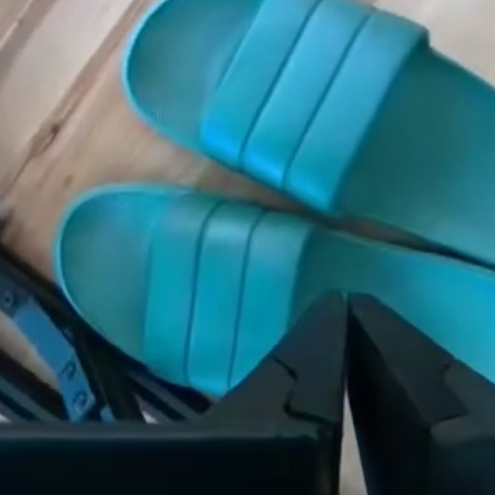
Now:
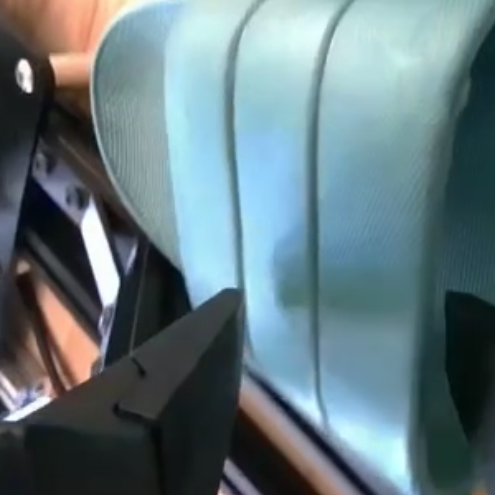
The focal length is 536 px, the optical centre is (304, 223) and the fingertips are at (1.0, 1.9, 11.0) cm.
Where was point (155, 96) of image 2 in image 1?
[115, 241]
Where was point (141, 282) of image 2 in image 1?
[86, 352]
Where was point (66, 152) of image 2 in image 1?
[6, 268]
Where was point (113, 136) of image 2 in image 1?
[72, 262]
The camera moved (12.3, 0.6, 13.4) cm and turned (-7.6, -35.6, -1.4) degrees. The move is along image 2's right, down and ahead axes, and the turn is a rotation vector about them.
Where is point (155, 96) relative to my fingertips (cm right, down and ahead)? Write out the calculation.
Match in image 1: (115, 241)
Lens distortion: small
Without the rotation = (115, 241) rotated by (7.6, 35.6, 1.4) degrees = (460, 167)
Disparity in x = 460 - 155 = 305 px
Pixels from centre = 460 - 304 = 156 px
Depth = (focal length * move right - pixels from centre * move ahead) / disparity = (536 * 12.3 - 156 * 13.4) / 305 = (6592.8 - 2090.4) / 305 = 4502.4 / 305 = 14.8 cm
Right of the camera = (x - centre x) * depth / focal length = (155 - 304) * 14.8 / 536 = -4.1 cm
Down from the camera = (y - centre y) * depth / focal length = (96 - 223) * 14.8 / 536 = -3.5 cm
From the fingertips = (right, down, depth) - fingertips = (-4.1, -3.5, 14.8) - (1.0, 1.9, 11.0) = (-5.1, -5.4, 3.8) cm
If I closed now, would that point be between the fingertips? no
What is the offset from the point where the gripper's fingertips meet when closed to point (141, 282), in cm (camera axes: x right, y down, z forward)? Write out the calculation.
Match in image 1: (86, 352)
Lens distortion: small
Without the rotation = (86, 352) rotated by (7.6, 35.6, 1.4) degrees = (432, 271)
Disparity in x = 432 - 141 = 291 px
Pixels from centre = 432 - 304 = 128 px
Depth = (focal length * move right - pixels from centre * move ahead) / disparity = (536 * 12.3 - 128 * 13.4) / 291 = (6592.8 - 1715.2) / 291 = 4877.6 / 291 = 16.8 cm
Right of the camera = (x - centre x) * depth / focal length = (141 - 304) * 16.8 / 536 = -5.1 cm
Down from the camera = (y - centre y) * depth / focal length = (282 - 223) * 16.8 / 536 = 1.8 cm
From the fingertips = (right, down, depth) - fingertips = (-5.1, 1.8, 16.8) - (1.0, 1.9, 11.0) = (-6.1, -0.1, 5.8) cm
If I closed now, would that point be between the fingertips? no
